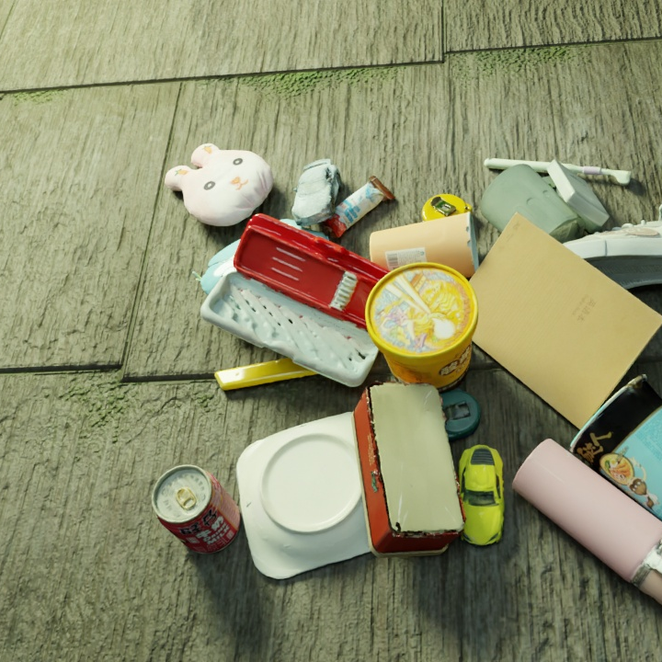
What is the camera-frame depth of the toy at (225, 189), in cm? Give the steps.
Opposite edges: (188, 213), (255, 153)
True size across the line of sight ~ 11.8 cm
Apparent size = sqrt((255 - 188)**2 + (213 - 153)**2) = 90 px
Focal length ~ 840 px
Distance from the camera = focal length * true size / apparent size = 840 * 11.8 / 90 = 110.1 cm
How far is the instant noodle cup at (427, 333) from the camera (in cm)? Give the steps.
Opposite edges: (439, 263), (439, 390)
True size across the line of sight ~ 13.8 cm
Apparent size = 390 - 263 = 127 px
Distance from the camera = focal length * true size / apparent size = 840 * 13.8 / 127 = 91.3 cm
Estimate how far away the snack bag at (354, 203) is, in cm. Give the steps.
Opposite edges: (325, 229), (385, 186)
True size across the line of sight ~ 9.5 cm
Apparent size = sqrt((385 - 325)**2 + (229 - 186)**2) = 74 px
Distance from the camera = focal length * true size / apparent size = 840 * 9.5 / 74 = 107.8 cm
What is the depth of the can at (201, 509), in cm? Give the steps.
Opposite edges: (162, 474), (231, 542)
True size across the line of sight ~ 9.8 cm
Apparent size = sqrt((231 - 162)**2 + (542 - 474)**2) = 97 px
Distance from the camera = focal length * true size / apparent size = 840 * 9.8 / 97 = 84.9 cm
